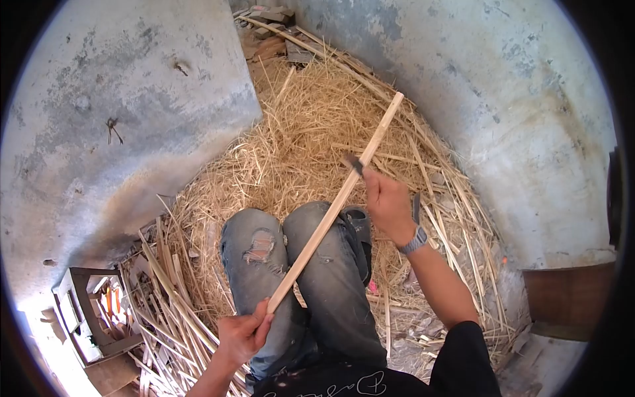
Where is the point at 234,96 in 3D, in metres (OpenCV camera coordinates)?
(-0.263, -0.355, 0.611)

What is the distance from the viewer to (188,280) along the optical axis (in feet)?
2.486

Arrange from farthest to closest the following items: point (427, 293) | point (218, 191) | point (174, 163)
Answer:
point (218, 191) → point (174, 163) → point (427, 293)

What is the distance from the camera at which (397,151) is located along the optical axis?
841 millimetres

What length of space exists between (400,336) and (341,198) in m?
0.825

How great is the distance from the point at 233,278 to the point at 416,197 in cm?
75.2

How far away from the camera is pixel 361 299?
0.357 m

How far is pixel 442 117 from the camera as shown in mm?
782

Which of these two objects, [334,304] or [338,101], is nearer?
[334,304]

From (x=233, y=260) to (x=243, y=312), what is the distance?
4.27 inches

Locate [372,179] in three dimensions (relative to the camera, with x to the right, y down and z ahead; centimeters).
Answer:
(10.3, -3.3, 32.9)

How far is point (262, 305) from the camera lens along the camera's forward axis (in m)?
0.307

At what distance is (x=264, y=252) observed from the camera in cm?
31.1

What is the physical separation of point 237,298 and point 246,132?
679 millimetres

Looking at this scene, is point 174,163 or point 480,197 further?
point 480,197

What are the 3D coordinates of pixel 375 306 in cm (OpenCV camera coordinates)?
(26.6, 44.2, 72.6)

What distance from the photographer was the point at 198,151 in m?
0.712

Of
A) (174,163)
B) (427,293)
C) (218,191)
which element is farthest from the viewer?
(218,191)

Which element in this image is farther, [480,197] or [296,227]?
[480,197]

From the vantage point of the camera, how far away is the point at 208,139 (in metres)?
0.704

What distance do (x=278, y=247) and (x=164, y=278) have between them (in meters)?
0.754

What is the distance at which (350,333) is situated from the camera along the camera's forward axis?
1.099ft

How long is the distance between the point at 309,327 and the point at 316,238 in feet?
0.920
